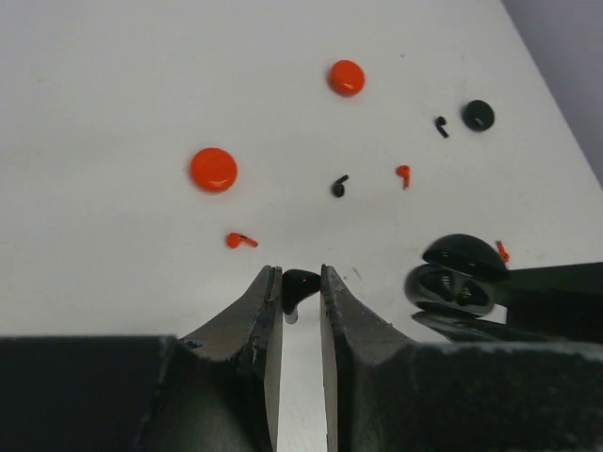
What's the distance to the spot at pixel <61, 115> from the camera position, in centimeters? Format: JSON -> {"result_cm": 36.9}
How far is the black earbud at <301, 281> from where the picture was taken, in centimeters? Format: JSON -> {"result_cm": 14.6}
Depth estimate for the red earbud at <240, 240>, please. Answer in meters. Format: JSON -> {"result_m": 0.383}
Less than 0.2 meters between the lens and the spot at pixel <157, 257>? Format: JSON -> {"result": false}
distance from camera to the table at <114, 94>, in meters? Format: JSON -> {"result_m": 0.392}
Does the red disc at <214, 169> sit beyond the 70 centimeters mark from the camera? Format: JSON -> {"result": false}
